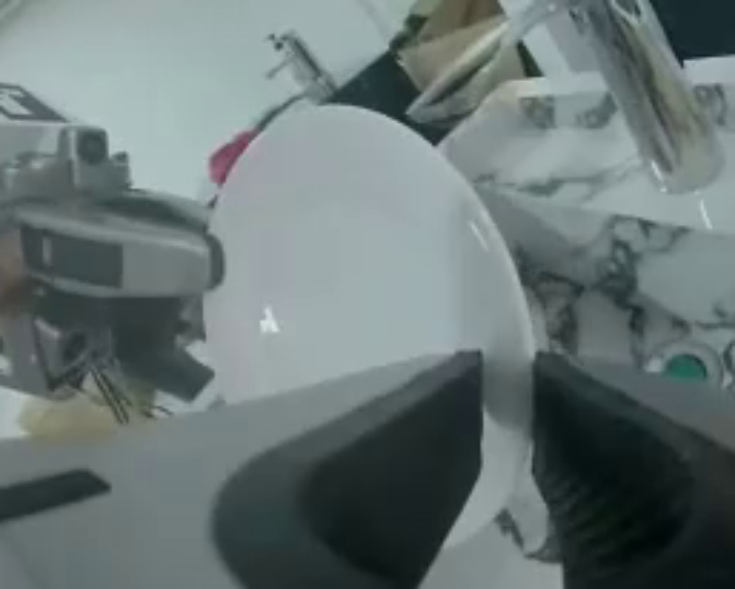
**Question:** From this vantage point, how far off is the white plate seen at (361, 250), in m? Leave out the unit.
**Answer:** 0.154

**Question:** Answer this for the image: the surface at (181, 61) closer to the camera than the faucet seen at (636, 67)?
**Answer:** Nope

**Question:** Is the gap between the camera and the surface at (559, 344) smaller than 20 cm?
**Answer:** Nope

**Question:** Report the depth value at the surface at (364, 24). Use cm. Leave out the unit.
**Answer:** 290.9

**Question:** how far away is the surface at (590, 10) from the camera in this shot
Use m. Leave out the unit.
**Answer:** 0.148

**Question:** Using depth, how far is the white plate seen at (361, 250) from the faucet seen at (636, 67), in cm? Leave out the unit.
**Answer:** 15.6

